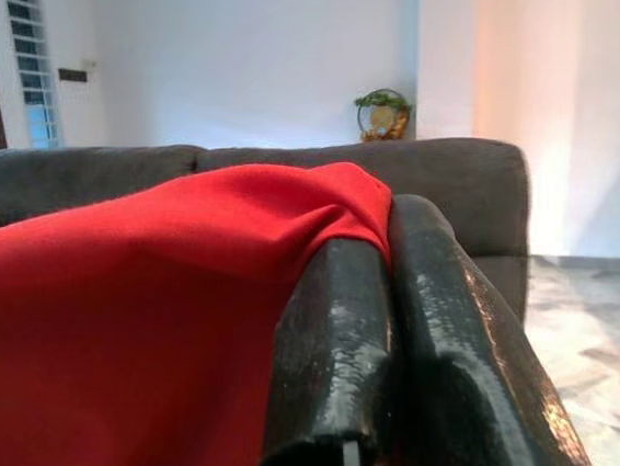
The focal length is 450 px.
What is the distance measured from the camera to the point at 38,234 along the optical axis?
9.1 centimetres

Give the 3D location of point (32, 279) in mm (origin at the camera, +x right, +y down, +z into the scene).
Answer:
(-56, 9, 89)

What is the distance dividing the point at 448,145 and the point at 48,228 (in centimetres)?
82.3

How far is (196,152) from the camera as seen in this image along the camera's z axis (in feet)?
3.351

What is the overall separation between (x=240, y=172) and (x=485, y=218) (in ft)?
2.593

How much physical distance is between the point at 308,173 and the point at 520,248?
839mm

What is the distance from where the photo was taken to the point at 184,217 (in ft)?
0.258

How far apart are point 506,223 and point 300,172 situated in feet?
2.649

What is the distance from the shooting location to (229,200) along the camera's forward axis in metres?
0.083

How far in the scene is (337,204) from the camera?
0.078 meters

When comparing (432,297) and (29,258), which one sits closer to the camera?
(432,297)

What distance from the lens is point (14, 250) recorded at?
0.298ft

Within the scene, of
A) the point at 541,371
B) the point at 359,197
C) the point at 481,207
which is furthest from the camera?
the point at 481,207

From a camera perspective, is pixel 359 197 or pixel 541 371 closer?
pixel 541 371

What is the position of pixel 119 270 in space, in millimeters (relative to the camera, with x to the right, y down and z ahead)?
(-35, 7, 82)

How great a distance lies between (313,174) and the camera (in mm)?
83

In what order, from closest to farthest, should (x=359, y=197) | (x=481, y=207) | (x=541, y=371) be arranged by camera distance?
1. (x=541, y=371)
2. (x=359, y=197)
3. (x=481, y=207)

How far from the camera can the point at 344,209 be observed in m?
0.078

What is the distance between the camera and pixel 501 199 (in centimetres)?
80.2

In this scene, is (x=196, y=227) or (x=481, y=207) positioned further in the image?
(x=481, y=207)

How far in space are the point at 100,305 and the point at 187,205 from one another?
27 mm

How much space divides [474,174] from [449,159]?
0.053 meters

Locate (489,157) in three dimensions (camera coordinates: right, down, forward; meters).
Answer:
(0.327, -0.138, 0.811)
